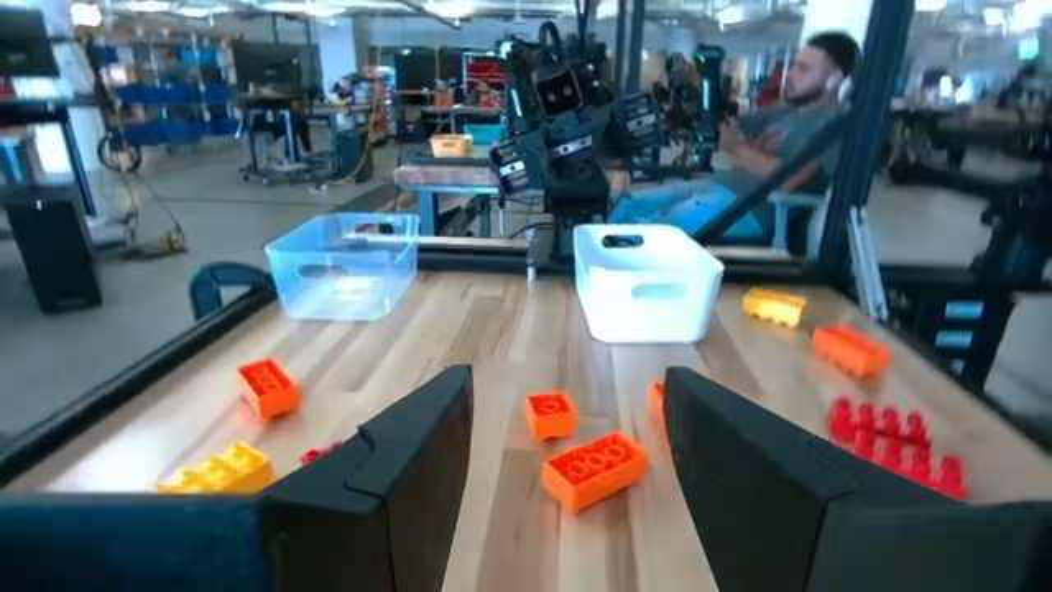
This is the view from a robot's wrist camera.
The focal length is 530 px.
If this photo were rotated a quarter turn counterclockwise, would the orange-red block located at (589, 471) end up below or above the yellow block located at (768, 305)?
below
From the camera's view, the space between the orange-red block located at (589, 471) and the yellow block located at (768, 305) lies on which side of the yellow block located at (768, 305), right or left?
left
